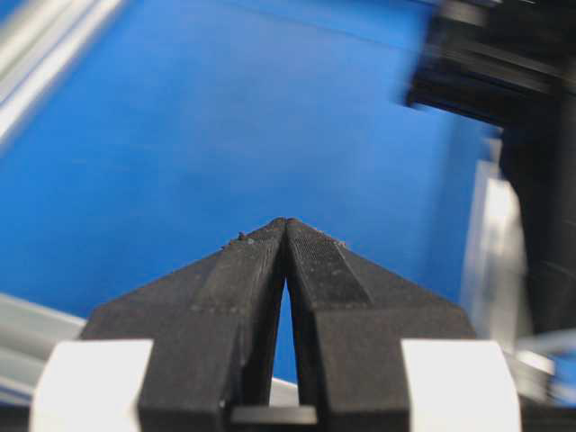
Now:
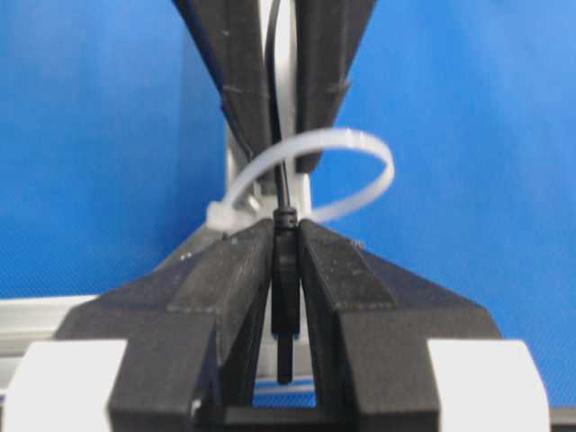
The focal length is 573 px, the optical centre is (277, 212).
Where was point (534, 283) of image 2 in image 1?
out of view
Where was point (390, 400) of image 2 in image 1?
on the gripper
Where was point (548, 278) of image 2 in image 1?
out of view
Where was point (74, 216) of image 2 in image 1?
hidden
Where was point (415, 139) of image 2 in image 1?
out of view
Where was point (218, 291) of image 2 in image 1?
on the gripper
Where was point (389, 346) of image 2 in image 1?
on the gripper
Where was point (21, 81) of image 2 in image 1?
[294, 181]
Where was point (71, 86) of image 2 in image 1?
[336, 199]
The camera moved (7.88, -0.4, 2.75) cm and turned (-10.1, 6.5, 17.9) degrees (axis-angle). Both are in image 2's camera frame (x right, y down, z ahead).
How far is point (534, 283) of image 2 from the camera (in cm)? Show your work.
Same point in image 1: out of view, so can't triangulate
Depth by eye ≈ 21.1 cm
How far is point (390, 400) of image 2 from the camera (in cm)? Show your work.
Same point in image 1: it moves with the camera, so can't triangulate
Depth by eye ≈ 6.2 cm
